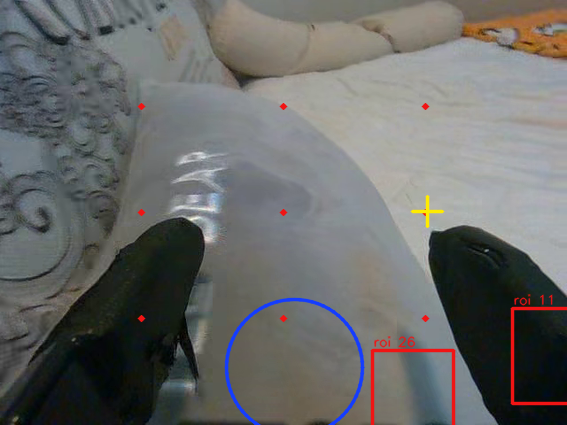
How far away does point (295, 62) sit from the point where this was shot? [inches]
~41.3 in

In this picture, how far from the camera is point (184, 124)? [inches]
~9.2 in

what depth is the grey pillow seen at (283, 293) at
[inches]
~5.3 in

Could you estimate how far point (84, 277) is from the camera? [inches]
~7.8 in

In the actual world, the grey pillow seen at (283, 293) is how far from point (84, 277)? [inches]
~4.9 in

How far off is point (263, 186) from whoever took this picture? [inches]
~6.9 in

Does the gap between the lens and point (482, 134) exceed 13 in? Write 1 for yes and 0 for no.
1

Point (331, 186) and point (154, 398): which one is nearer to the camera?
Point (154, 398)

